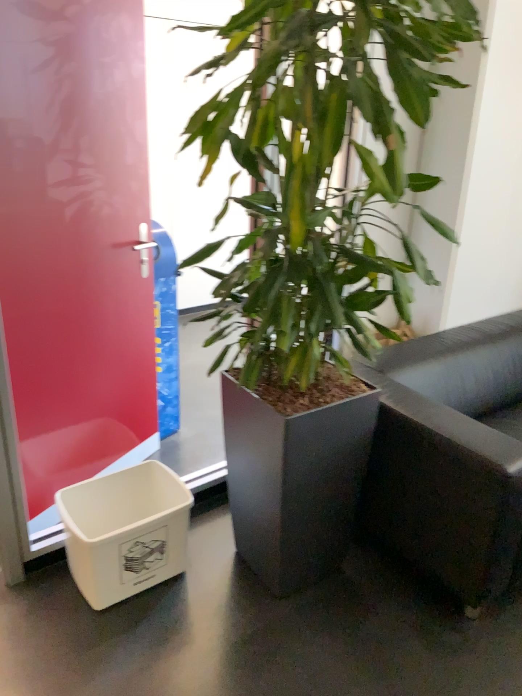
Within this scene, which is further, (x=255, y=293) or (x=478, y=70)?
(x=478, y=70)

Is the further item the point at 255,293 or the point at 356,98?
the point at 255,293

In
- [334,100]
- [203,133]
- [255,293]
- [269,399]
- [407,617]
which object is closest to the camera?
[334,100]

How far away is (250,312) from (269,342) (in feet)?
0.32

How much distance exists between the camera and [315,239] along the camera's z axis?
160 centimetres

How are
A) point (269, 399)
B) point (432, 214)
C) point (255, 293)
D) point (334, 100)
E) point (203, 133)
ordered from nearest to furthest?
point (334, 100) → point (255, 293) → point (203, 133) → point (269, 399) → point (432, 214)

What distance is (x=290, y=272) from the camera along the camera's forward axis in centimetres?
155

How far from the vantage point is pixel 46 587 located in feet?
6.66

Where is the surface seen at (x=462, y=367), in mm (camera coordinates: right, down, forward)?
(869, 115, 2496)

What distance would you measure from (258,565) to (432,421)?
2.56 feet

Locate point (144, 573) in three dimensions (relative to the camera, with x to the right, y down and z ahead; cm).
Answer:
(-40, 80, 200)

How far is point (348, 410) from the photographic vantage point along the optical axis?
1871 millimetres

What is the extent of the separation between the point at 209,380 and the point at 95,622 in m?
1.76

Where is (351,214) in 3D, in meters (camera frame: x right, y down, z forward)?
(0.28, -0.38, 1.76)

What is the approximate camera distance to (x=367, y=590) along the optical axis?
81.3 inches

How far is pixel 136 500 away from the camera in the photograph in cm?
220

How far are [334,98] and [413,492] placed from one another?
1280mm

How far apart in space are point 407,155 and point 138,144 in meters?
1.16

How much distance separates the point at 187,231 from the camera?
4543 millimetres

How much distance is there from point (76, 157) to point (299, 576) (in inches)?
66.1

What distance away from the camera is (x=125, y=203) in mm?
2373

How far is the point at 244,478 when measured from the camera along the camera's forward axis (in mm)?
1969

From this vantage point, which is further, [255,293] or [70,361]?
[70,361]
